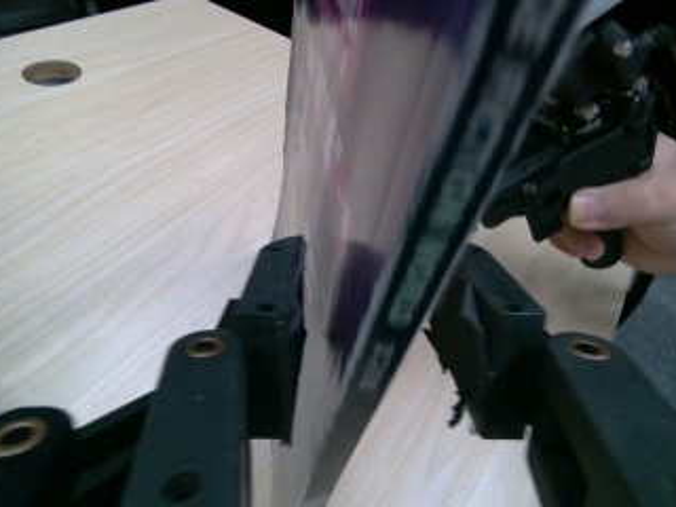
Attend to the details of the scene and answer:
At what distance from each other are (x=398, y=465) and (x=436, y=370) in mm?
64

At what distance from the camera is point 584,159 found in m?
0.212

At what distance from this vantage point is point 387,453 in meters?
0.237

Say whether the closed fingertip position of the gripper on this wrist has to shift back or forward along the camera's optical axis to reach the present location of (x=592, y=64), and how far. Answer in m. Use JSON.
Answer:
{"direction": "forward", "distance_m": 0.095}

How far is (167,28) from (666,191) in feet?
1.701

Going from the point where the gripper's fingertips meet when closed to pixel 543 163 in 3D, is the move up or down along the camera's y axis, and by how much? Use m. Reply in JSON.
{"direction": "up", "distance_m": 0.049}

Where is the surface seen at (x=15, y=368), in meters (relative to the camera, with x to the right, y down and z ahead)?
(-0.167, 0.060, 0.233)

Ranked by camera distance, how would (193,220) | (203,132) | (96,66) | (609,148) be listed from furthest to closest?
(96,66), (203,132), (193,220), (609,148)

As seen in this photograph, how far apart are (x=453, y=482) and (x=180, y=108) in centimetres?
37.0

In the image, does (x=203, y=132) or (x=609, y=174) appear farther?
(x=203, y=132)

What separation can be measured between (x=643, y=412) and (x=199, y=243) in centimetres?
28.9

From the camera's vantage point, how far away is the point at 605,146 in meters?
0.211

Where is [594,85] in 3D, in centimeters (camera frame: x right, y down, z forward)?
(12.0, -7.9, 21.5)

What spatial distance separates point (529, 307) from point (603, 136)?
172 millimetres

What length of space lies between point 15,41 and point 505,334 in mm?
559

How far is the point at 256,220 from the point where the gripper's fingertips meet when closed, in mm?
235

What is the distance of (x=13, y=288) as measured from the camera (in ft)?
0.870

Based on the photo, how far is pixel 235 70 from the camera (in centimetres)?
48.1

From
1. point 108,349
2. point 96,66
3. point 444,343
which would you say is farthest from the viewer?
point 96,66

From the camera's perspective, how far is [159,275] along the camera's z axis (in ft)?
0.949

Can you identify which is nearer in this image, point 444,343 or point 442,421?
point 444,343

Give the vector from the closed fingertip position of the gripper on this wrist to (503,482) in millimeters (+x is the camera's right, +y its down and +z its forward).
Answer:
(78, 112, 124)

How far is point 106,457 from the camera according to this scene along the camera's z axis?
6.4cm

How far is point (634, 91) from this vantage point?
213mm

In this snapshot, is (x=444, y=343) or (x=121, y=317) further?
(x=121, y=317)

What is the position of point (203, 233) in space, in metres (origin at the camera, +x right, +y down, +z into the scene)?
(-0.094, -0.014, 0.320)

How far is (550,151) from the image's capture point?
0.220m
